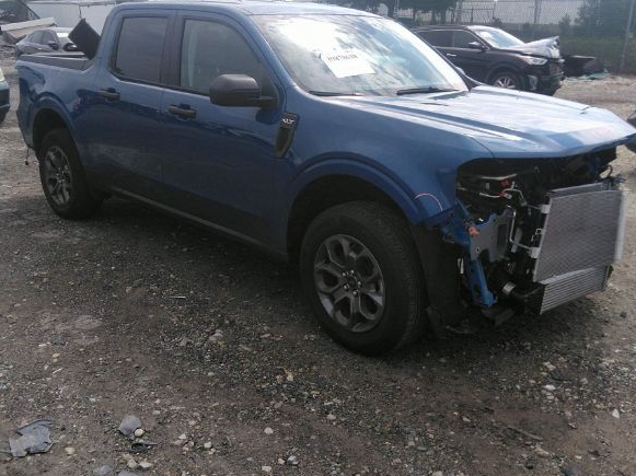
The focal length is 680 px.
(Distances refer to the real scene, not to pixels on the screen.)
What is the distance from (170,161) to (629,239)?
3.77 m

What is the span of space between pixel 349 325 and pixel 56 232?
3.17 metres

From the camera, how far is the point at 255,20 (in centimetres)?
416

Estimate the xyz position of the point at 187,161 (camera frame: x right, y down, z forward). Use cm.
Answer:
(-86, -51, 448)

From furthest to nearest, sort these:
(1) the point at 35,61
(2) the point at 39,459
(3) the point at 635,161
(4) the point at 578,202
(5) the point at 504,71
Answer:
1. (5) the point at 504,71
2. (3) the point at 635,161
3. (1) the point at 35,61
4. (4) the point at 578,202
5. (2) the point at 39,459

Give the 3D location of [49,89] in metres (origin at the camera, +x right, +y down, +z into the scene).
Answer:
(-2.26, -1.26, 5.71)

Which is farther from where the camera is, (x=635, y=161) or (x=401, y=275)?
(x=635, y=161)

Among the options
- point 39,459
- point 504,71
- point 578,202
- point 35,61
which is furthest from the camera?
point 504,71

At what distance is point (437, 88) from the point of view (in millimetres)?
4378

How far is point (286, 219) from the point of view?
392 cm

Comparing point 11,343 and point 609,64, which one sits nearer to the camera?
point 11,343

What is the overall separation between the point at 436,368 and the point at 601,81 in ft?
62.5

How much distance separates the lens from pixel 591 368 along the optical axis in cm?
362

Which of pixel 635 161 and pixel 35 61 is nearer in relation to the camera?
pixel 35 61

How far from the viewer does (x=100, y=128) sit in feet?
17.1

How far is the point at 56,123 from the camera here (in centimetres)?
588

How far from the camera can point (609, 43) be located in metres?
22.2

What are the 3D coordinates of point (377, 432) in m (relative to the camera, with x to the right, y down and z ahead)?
(0.26, 0.86, 3.08)

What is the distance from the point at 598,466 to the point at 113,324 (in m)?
2.69

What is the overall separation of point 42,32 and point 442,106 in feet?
59.0

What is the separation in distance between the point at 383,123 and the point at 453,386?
1.36 meters

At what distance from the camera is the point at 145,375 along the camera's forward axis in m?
3.53

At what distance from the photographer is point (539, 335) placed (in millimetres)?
3961
